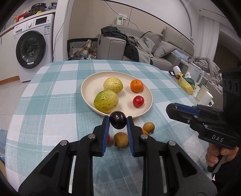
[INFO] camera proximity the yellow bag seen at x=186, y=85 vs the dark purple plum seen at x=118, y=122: dark purple plum
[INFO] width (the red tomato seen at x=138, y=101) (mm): 32
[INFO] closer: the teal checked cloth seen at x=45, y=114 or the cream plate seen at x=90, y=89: teal checked cloth
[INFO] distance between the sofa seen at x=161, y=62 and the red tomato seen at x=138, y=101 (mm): 1242
